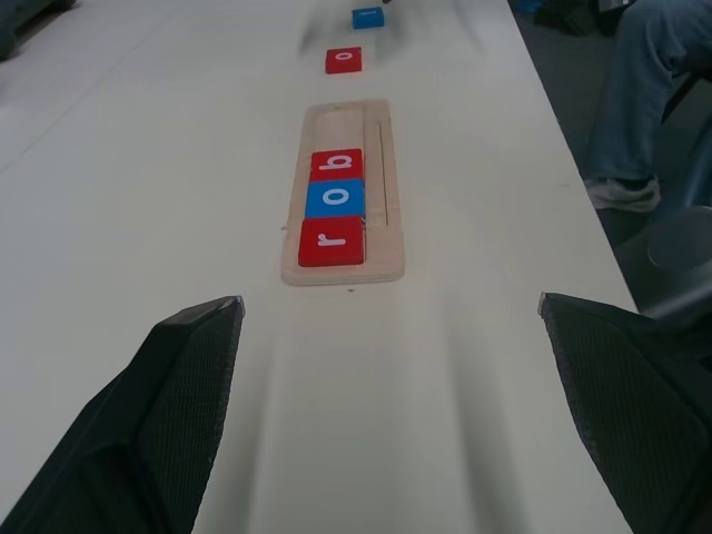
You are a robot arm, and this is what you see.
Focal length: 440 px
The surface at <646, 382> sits 6.7 centimetres from the camera.
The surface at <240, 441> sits 16.2 centimetres from the camera.
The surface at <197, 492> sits 7.5 centimetres from the camera.
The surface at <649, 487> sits 6.7 centimetres from the camera.
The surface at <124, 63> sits 40.9 centimetres from the camera.
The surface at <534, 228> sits 22.1 centimetres from the camera.
